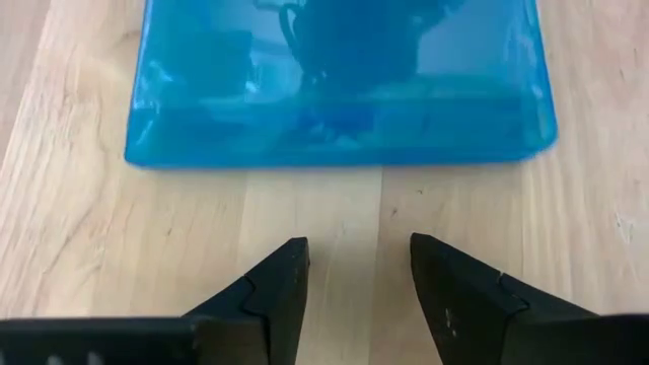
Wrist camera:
With 3 cm more along my pointing direction, would I still be short of the blue case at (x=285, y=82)? Answer: no
Compute the lateral displacement of the blue case from the center of the fingertips. Answer: left by 2.4 cm
What's the image-vertical offset of the blue case from the gripper's line in the wrist camera? Answer: up by 5.0 cm
